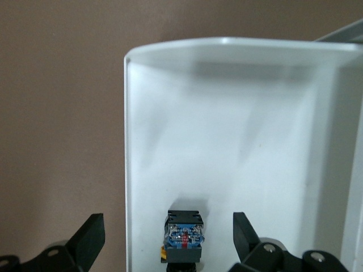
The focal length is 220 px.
What lateral correction lines the TCP up with the button near (x=182, y=236), in m? A rough figure will do.
right: 0.01 m
Estimate the distance between the camera and the button near (x=182, y=236). Answer in m. A rough figure will do.
around 0.21 m
